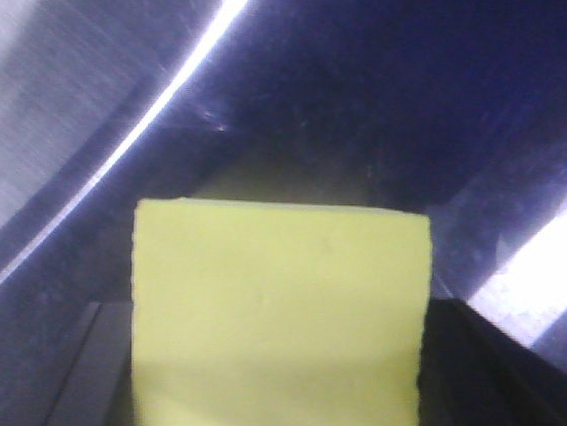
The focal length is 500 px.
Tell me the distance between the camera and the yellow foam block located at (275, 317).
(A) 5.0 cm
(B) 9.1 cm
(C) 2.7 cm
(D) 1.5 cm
B
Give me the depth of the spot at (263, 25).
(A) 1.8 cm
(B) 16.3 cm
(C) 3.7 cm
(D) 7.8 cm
B
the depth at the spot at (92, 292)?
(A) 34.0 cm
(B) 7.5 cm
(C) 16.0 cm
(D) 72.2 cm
C
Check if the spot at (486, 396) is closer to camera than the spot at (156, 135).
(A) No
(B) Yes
B
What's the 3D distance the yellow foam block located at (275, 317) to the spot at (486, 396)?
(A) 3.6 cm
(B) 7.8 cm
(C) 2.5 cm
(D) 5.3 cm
A
